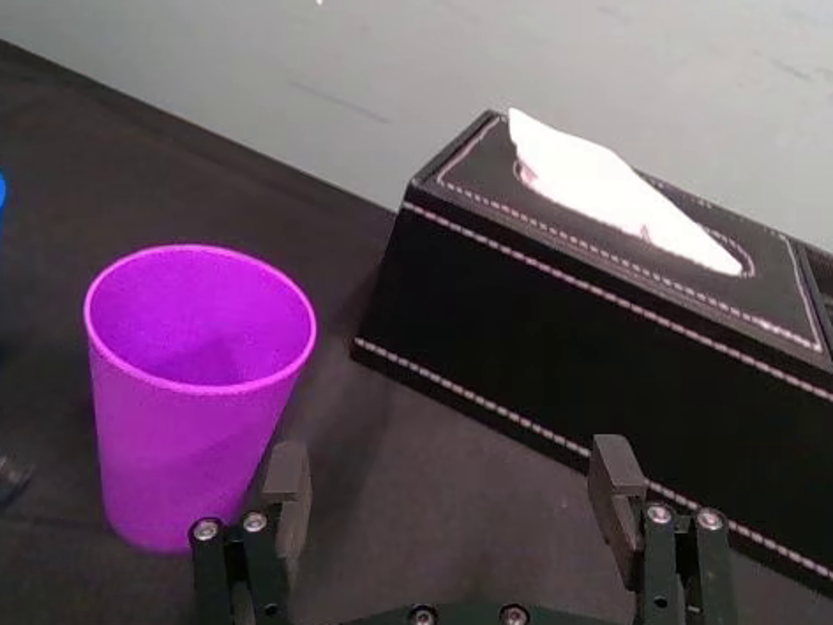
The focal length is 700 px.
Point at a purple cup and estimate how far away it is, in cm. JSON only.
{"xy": [200, 332], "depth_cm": 23.4}
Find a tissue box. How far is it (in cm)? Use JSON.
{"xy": [784, 396], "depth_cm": 25.6}
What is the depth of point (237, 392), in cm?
17.4
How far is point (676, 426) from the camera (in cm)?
27.8
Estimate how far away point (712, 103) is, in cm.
59.9
